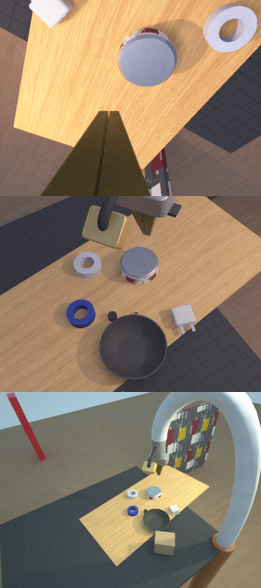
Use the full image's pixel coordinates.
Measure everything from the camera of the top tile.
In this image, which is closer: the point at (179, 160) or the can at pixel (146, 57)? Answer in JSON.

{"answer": "can at pixel (146, 57)"}

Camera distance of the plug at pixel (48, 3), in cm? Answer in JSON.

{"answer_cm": 22.4}

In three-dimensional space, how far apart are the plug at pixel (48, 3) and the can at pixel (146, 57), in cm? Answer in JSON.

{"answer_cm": 14.8}

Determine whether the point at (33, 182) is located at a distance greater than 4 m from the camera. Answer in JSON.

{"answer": false}

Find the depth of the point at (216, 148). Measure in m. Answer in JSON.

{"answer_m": 1.569}

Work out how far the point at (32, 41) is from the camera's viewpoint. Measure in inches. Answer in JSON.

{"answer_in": 10.9}

